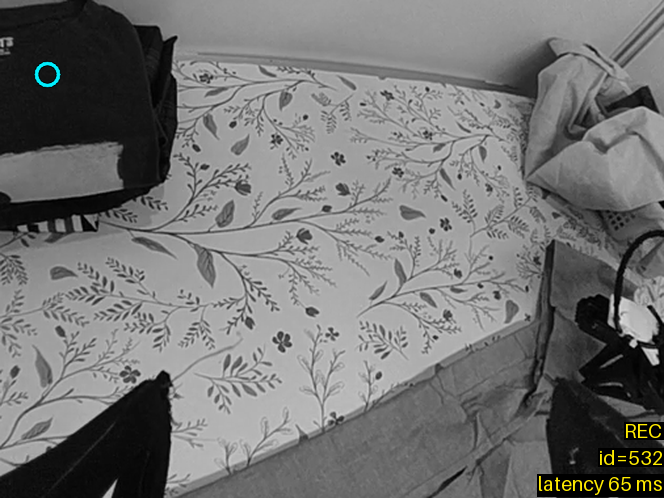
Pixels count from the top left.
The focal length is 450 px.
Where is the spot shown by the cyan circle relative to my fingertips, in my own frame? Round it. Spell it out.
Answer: Left ten inches, up two inches, forward nine inches
